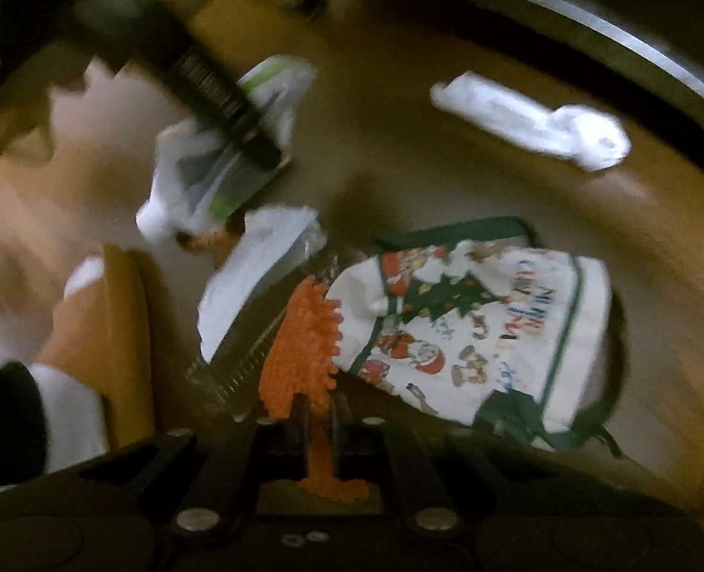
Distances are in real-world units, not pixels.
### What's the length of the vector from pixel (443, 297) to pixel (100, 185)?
About 15.6 inches.

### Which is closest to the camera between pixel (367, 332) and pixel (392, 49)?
Pixel (367, 332).

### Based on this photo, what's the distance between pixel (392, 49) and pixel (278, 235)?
About 8.2 inches.

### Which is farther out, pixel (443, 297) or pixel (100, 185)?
Pixel (100, 185).

